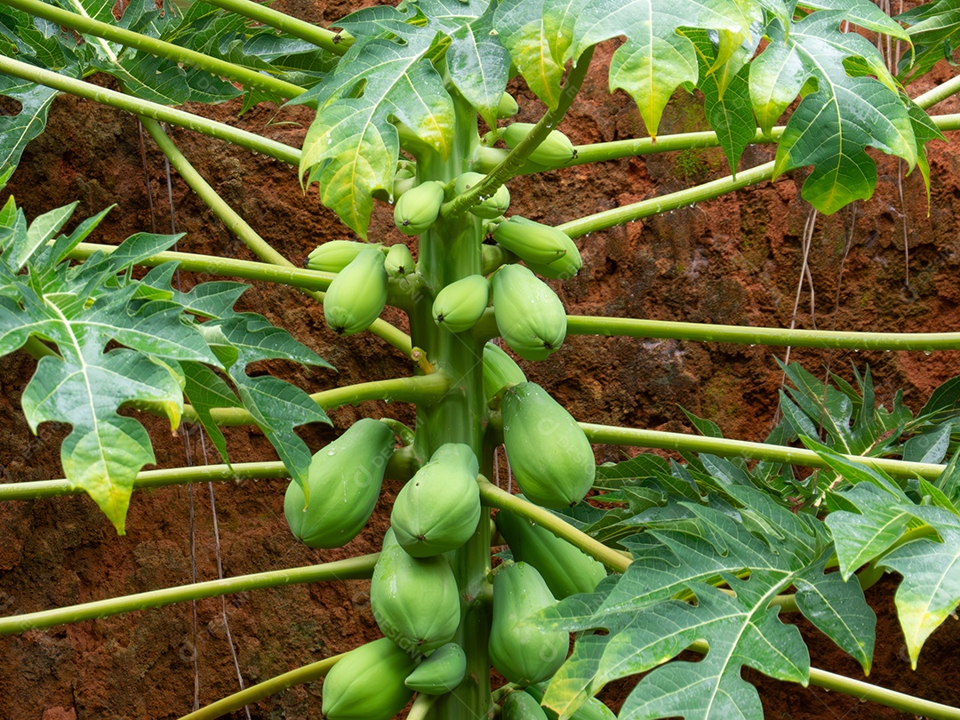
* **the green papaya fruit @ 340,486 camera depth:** 5.3 feet
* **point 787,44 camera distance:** 4.9 feet
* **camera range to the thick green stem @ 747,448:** 5.5 feet
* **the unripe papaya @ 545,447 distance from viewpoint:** 5.2 feet
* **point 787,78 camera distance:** 4.8 feet
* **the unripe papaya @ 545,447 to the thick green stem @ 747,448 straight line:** 0.9 feet
